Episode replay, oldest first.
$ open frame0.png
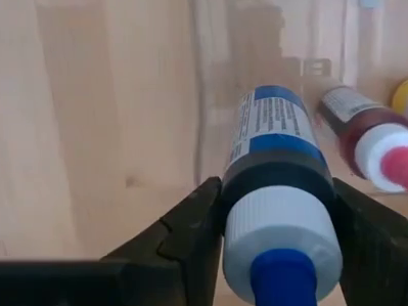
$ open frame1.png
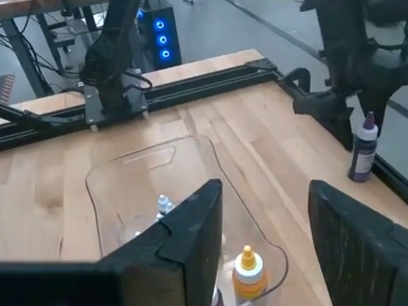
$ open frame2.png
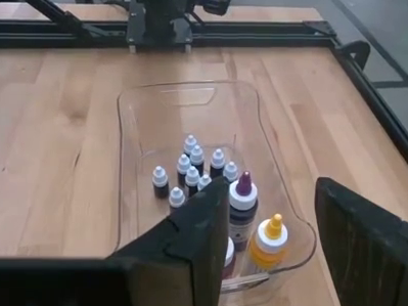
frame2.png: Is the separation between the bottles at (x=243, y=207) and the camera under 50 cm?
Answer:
Yes.
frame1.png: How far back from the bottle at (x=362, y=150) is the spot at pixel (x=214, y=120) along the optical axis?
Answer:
About 22 cm.
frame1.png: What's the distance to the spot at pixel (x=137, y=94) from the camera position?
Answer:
About 74 cm.
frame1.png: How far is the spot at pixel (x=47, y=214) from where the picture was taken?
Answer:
About 54 cm.
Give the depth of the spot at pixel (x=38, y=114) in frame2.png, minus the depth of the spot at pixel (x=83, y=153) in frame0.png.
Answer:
27 cm.
